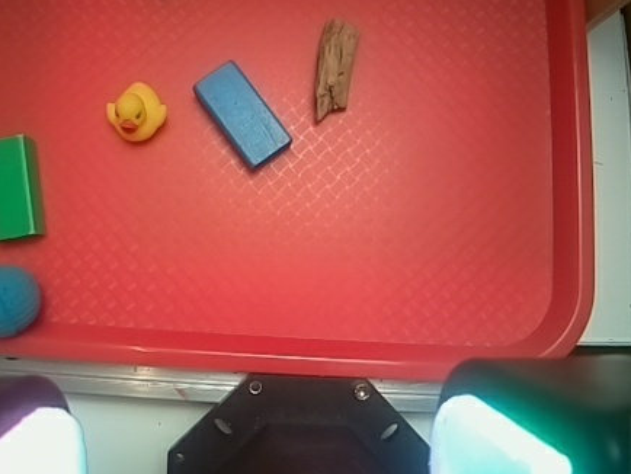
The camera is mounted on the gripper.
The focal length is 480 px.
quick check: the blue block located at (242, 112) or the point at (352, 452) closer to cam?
point at (352, 452)
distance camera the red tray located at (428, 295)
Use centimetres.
29.9
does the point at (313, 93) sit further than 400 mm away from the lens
No
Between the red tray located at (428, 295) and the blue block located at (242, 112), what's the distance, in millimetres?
155
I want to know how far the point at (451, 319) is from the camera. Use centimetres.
30.0
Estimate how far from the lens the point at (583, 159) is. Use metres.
0.304
